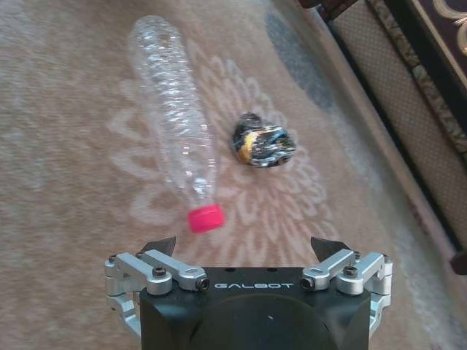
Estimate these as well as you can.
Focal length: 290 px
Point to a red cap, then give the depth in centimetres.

x=206, y=217, 24.4 cm

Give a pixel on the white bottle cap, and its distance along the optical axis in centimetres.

I can't answer that: there isn't a white bottle cap in the photo.

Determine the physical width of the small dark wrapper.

8.7 cm or so.

